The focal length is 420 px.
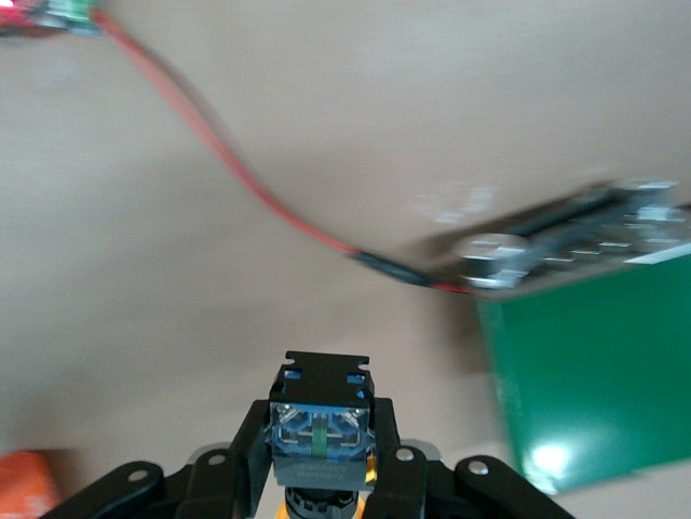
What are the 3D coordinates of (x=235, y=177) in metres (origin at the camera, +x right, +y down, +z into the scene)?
(-0.069, -0.053, 0.255)

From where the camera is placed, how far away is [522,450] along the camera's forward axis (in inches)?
10.17

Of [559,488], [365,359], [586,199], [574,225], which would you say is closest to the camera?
[365,359]

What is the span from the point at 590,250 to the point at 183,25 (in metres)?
0.25

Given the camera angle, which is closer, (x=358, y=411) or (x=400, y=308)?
(x=358, y=411)

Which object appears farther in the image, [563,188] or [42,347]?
[42,347]

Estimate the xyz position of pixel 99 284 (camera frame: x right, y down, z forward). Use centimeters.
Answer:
(-16.6, 1.4, 27.7)

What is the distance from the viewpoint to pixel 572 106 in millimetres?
247

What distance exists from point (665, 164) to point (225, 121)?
274 mm

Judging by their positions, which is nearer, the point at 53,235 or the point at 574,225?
the point at 574,225

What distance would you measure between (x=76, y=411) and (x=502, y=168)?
35.2 centimetres

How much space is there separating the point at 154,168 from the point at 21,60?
0.278 feet

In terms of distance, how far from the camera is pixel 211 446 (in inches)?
12.93

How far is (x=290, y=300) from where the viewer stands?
287 millimetres

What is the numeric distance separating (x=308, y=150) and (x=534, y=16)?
0.15 meters

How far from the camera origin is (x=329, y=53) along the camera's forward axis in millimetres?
232

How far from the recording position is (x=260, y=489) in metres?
0.14

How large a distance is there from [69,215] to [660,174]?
0.37 meters

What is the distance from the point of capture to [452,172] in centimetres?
25.9

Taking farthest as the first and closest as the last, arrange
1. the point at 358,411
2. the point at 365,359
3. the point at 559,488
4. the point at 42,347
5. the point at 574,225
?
the point at 42,347 → the point at 559,488 → the point at 574,225 → the point at 365,359 → the point at 358,411

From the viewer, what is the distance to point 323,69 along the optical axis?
235 millimetres

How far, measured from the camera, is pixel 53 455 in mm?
330

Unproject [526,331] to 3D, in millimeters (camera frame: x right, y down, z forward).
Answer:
(96, 36, 226)
